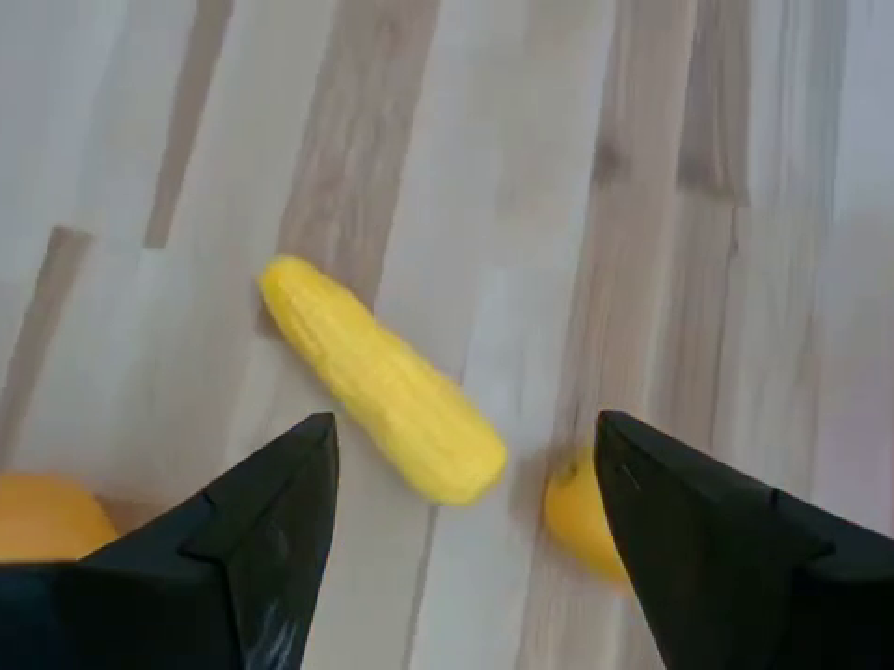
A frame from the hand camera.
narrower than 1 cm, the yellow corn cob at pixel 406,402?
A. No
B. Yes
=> A.
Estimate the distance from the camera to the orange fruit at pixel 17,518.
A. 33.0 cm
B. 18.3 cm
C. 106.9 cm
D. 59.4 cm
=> B.
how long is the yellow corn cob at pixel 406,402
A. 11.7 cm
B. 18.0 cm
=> A.
